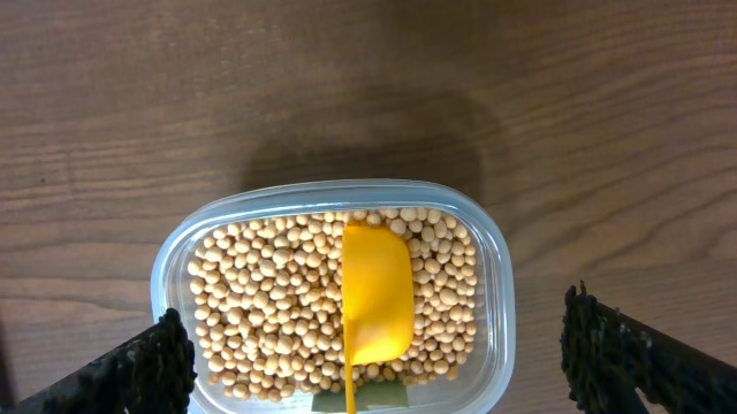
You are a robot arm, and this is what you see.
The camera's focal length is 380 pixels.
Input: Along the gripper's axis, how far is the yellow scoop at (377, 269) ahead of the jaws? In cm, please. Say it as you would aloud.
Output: Seven centimetres
